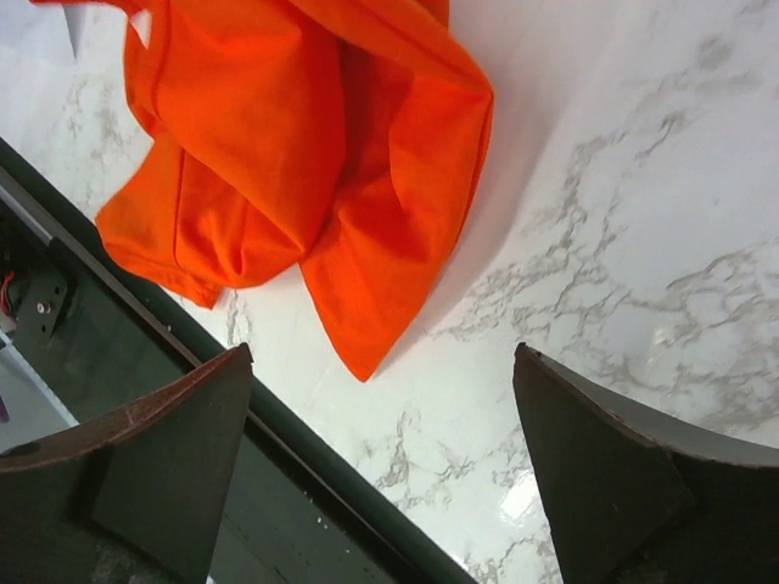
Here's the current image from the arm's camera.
**Is the fabric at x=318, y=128 leftward or rightward of the gripper?
A. left
B. right**
A. left

**What is the projected distance from the fingertips to the fabric along the approach direction?
A. 12.3 centimeters
B. 5.9 centimeters**
A. 12.3 centimeters

